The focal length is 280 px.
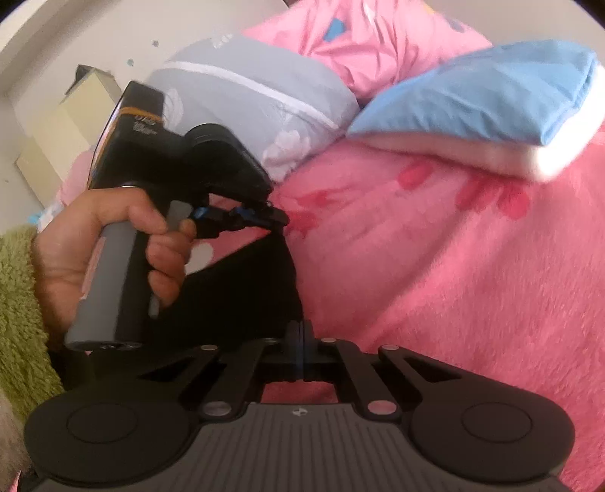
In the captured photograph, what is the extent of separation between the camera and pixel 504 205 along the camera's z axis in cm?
15.3

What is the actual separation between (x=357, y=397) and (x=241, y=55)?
15.82 inches

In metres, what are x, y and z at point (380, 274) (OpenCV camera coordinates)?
(0.052, 0.009, 0.177)

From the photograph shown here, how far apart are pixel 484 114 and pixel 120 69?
2.664 meters

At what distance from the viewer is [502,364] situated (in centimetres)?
9.0

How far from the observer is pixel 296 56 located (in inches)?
12.63

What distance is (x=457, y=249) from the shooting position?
0.495ft

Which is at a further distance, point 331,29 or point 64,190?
point 64,190

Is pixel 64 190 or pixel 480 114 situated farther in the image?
pixel 64 190

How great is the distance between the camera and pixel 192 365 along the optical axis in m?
0.077

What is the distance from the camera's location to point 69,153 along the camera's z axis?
1448 mm

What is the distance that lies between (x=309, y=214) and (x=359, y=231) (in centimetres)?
8.6

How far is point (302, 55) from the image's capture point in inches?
12.71

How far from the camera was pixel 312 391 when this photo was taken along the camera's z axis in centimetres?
12.9

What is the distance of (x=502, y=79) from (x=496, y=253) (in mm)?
141

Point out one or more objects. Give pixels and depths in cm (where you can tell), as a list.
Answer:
- fluffy pink blanket (434,265): 15.2 cm
- blue pillow (491,90): 14.3 cm
- plain pale wall (113,34)
- grey pillow (264,110): 33.4 cm

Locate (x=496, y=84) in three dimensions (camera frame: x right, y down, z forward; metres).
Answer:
(0.146, -0.130, 0.142)

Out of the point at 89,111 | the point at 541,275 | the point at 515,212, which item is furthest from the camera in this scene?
the point at 89,111
